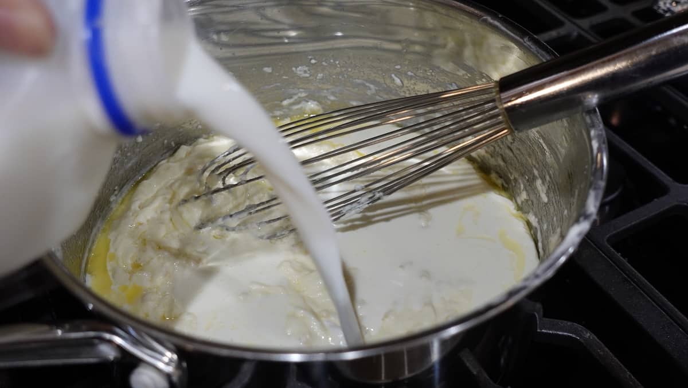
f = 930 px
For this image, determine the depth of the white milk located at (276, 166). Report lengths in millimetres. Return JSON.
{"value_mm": 297}

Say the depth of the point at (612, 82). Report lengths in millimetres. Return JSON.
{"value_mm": 314}

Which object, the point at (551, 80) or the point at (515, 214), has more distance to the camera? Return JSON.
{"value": "point at (515, 214)"}

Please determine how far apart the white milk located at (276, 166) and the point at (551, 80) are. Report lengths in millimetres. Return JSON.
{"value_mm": 102}

